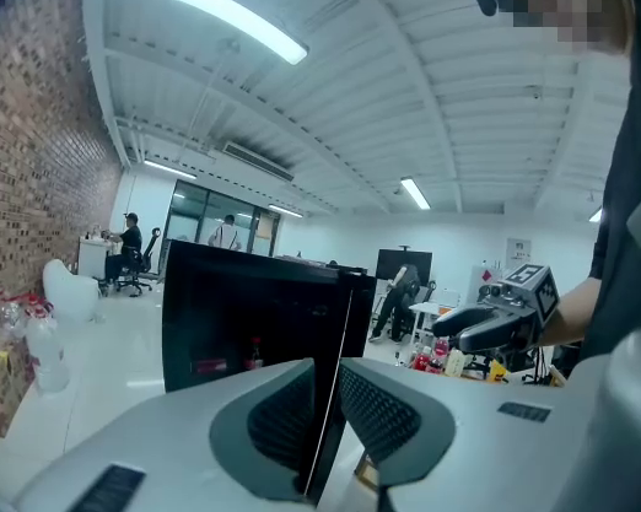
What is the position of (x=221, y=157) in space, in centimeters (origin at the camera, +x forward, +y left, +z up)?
(293.1, 178.4, 179.2)

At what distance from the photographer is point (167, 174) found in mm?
3794

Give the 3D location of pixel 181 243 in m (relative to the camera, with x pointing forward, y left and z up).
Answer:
(0.212, 0.184, 0.018)

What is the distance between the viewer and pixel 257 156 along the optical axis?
299.5 centimetres

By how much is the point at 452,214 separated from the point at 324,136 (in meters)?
3.215

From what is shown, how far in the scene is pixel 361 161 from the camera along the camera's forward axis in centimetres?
304.3

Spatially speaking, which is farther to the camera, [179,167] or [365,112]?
[179,167]

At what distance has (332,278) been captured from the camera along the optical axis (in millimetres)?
420

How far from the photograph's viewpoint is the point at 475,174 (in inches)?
94.85

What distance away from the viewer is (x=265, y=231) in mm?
5020

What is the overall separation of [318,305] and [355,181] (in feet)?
11.520

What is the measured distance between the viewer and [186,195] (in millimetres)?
4200

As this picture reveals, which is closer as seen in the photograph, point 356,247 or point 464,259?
point 464,259

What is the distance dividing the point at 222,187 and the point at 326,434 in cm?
561.2

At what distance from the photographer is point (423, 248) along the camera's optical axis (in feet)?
12.937

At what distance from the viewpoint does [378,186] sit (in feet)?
12.401

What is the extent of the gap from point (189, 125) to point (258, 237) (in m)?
3.070

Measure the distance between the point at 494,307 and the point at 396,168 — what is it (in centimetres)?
341.0

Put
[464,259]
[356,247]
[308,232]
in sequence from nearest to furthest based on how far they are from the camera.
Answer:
[464,259]
[356,247]
[308,232]

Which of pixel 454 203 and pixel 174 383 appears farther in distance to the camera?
pixel 454 203

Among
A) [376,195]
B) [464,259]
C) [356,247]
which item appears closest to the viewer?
[464,259]

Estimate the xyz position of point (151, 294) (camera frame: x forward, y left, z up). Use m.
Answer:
(2.684, 3.115, -0.668)

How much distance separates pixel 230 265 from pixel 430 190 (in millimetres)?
4158
